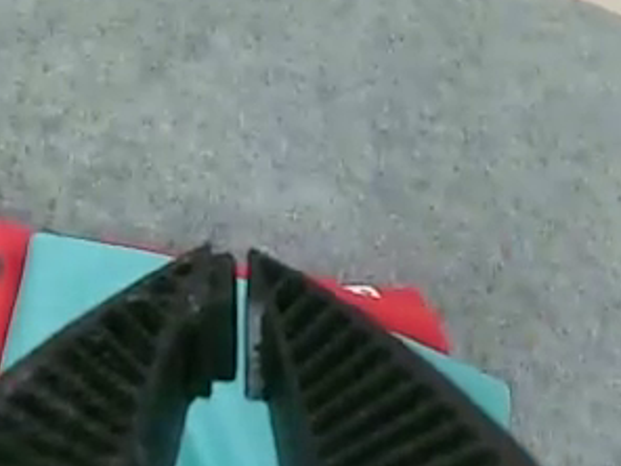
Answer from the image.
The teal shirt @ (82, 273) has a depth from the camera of 31.4 cm.
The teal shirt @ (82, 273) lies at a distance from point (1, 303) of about 2.9 cm.
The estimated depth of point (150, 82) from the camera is 37.3 cm.
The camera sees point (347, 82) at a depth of 41.2 cm.
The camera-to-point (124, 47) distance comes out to 37.2 cm.
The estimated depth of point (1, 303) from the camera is 31.7 cm.
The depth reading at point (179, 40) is 38.3 cm.
